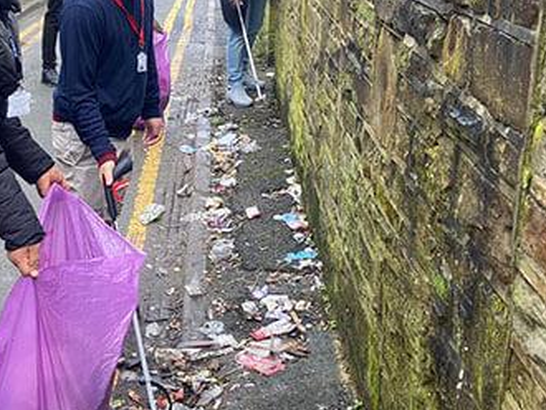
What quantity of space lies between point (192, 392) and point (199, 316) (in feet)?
2.43

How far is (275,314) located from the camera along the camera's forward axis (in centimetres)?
481

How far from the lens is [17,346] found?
10.5 ft

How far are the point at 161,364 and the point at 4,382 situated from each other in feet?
4.05

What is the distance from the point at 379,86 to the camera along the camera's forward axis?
3.59 metres

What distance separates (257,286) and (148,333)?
75cm

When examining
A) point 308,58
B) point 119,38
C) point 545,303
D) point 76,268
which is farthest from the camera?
point 308,58

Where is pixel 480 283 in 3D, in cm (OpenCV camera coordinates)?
(53, 20, 233)

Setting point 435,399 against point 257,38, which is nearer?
point 435,399

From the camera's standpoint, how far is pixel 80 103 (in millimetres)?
3928

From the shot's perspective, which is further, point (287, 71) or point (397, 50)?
point (287, 71)

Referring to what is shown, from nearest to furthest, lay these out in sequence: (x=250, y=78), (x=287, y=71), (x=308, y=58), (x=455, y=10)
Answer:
(x=455, y=10) → (x=308, y=58) → (x=287, y=71) → (x=250, y=78)

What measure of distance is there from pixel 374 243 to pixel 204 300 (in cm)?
171

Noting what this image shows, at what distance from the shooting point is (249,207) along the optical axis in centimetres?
629

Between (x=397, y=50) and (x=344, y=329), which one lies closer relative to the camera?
(x=397, y=50)

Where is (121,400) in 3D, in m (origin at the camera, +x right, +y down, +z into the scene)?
(-0.70, 0.90, 4.07)

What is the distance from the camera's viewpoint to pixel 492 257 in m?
2.25

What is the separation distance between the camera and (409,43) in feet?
10.2

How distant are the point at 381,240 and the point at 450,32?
1076 mm

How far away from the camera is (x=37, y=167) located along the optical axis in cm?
346

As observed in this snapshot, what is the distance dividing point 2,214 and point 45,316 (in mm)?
471

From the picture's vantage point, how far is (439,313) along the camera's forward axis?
2.67 m

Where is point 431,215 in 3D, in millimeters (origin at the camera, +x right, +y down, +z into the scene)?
(485, 28, 2773)
